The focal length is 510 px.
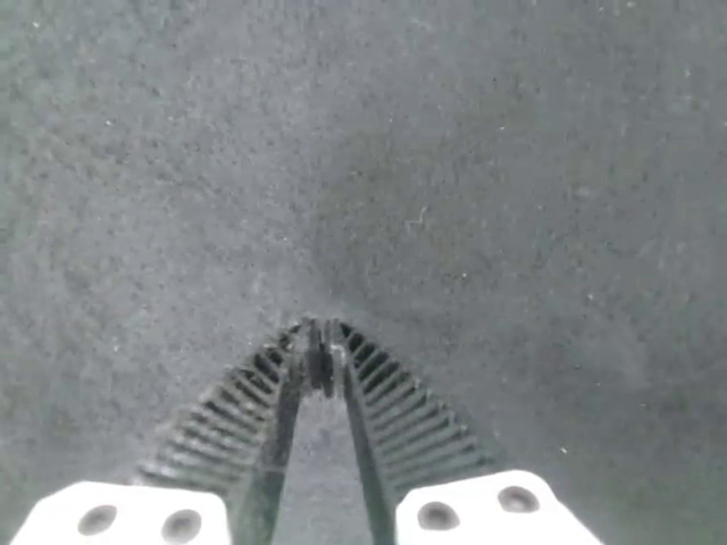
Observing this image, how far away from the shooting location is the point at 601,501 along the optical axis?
14.4 centimetres

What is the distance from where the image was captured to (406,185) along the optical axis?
5.11 inches

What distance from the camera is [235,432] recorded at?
0.293 feet

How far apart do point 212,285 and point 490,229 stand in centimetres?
7.3

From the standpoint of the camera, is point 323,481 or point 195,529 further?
point 323,481

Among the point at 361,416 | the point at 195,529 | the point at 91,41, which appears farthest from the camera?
the point at 91,41

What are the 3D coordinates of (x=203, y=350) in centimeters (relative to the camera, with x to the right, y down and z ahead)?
(-4.1, 2.3, 13.9)

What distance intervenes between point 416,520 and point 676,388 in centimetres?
10.2

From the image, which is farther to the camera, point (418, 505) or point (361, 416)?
point (361, 416)

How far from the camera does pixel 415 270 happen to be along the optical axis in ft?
0.438

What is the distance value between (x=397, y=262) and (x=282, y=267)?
0.098 ft

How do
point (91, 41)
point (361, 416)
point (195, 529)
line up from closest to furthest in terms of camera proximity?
point (195, 529)
point (361, 416)
point (91, 41)

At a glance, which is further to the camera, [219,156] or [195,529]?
[219,156]

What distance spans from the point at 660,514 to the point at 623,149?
0.333 feet

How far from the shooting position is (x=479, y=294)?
0.135 meters

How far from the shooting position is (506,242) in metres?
0.132

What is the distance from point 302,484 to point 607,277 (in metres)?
0.098

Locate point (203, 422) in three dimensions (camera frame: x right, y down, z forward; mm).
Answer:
(-27, 28, 91)

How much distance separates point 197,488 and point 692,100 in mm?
137

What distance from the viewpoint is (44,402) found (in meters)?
0.142

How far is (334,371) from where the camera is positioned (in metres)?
0.114

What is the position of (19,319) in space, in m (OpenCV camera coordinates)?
(-0.090, 0.015, 0.138)

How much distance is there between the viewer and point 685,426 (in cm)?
14.0
